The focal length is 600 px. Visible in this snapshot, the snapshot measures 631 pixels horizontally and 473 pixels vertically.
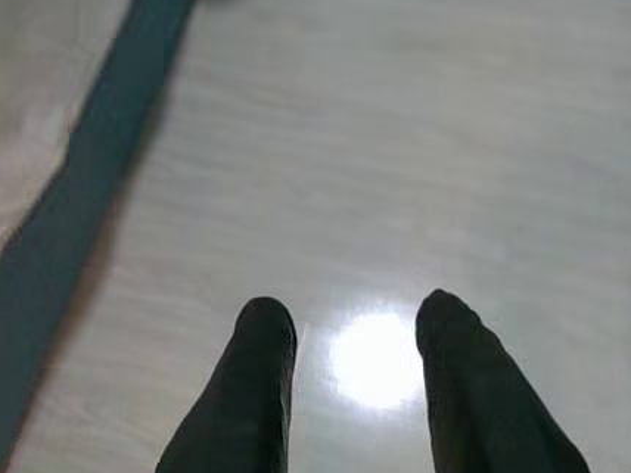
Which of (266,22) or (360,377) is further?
(266,22)

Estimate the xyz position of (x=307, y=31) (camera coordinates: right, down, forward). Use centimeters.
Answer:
(-1.2, -28.3, 83.6)

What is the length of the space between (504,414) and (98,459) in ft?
2.178

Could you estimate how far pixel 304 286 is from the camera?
0.715 meters

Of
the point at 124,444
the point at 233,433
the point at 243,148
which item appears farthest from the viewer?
the point at 243,148

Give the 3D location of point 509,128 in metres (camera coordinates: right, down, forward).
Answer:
(0.256, -0.142, 0.799)

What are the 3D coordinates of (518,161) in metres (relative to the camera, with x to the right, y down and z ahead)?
(0.264, -0.098, 0.788)

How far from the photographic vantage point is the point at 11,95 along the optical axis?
0.525 meters

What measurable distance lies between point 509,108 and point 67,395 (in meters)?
0.656

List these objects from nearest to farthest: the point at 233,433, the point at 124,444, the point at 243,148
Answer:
1. the point at 233,433
2. the point at 124,444
3. the point at 243,148

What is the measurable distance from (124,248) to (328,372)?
0.298 meters

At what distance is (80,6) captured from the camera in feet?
1.958

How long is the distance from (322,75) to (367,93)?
0.067 m

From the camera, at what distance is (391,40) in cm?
82.9

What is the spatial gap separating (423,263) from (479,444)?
66.4 centimetres

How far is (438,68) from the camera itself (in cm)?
81.8

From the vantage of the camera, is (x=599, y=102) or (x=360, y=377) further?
(x=599, y=102)

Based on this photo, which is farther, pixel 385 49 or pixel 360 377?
pixel 385 49

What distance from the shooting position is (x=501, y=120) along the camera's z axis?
0.802 metres

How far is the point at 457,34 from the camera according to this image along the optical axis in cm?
83.0

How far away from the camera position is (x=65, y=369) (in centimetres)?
67.6

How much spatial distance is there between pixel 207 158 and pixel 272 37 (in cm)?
19.7

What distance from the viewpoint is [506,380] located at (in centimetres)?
7.4
